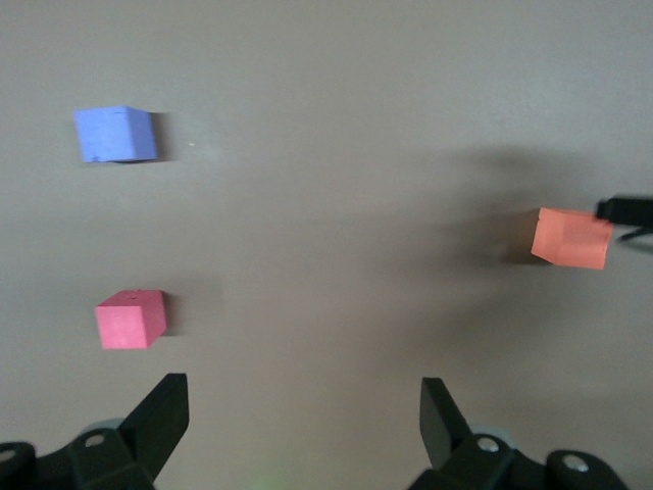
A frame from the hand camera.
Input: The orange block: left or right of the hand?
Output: right
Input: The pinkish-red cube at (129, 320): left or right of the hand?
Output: left
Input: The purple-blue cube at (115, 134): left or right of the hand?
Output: left
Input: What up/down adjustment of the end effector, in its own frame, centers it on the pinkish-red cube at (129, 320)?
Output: down by 5.8 cm
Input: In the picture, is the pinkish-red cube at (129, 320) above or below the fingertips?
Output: above
